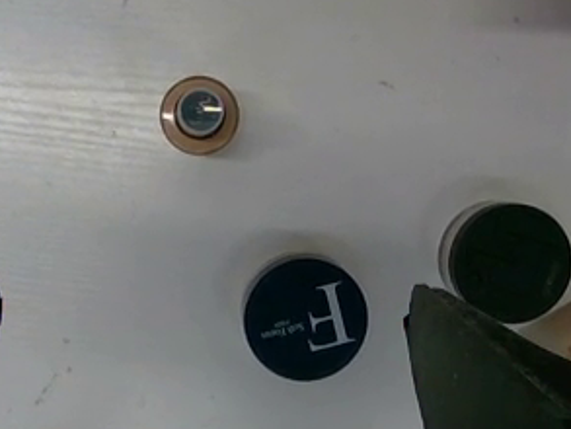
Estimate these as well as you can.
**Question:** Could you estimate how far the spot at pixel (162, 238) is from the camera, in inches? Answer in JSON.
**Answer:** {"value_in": 15.8}

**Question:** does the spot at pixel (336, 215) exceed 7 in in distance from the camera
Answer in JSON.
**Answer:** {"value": true}

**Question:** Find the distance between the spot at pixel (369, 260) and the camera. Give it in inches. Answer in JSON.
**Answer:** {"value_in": 16.3}

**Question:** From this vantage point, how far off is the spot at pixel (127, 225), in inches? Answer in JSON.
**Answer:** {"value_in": 15.7}

